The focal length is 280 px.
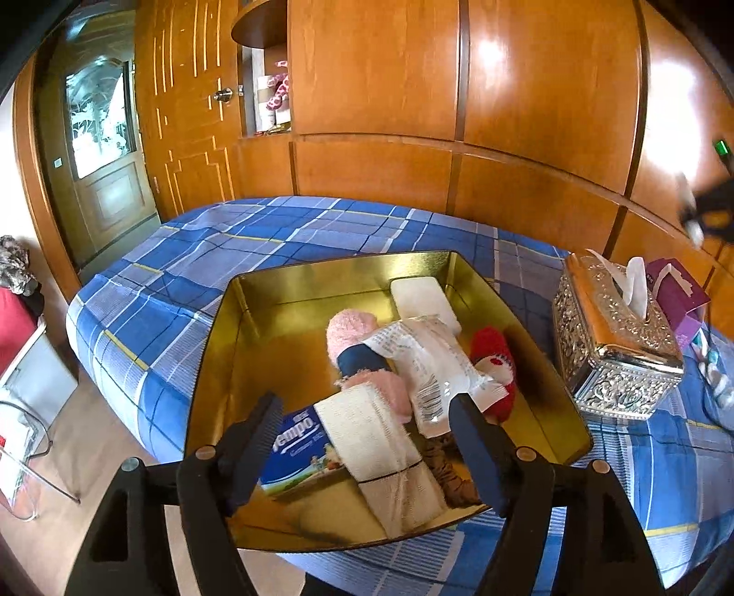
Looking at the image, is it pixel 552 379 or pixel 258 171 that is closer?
pixel 552 379

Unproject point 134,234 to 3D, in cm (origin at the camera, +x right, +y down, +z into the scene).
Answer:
(-257.5, -96.5, 226.6)

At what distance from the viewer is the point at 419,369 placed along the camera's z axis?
0.204 metres

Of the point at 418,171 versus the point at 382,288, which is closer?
the point at 382,288

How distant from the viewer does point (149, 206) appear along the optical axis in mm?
2441

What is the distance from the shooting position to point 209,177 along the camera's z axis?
114.7 centimetres

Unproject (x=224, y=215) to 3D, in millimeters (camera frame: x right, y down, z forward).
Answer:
(-343, -256, 595)

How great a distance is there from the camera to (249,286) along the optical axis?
0.311 metres

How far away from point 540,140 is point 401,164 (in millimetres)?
299

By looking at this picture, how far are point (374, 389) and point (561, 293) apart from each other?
252 mm

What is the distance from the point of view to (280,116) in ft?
2.365

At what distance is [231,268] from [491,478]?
0.438 meters

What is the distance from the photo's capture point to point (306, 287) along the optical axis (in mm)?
330

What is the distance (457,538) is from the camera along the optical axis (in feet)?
0.479

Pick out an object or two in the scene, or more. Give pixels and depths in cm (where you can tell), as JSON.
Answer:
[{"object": "gold tin tray", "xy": [211, 366], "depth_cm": 21.8}, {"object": "clear printed packet", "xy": [430, 362]}, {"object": "purple box", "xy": [679, 297]}, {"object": "pink sock", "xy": [358, 330], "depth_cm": 24.6}, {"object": "white gauze cloth roll", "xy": [381, 439], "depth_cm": 15.9}, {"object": "red plush", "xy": [492, 366], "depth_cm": 21.7}]

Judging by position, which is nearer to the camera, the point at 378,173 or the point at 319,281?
the point at 319,281

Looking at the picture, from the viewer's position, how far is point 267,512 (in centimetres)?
16.4

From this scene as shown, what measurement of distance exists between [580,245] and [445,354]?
52.3cm
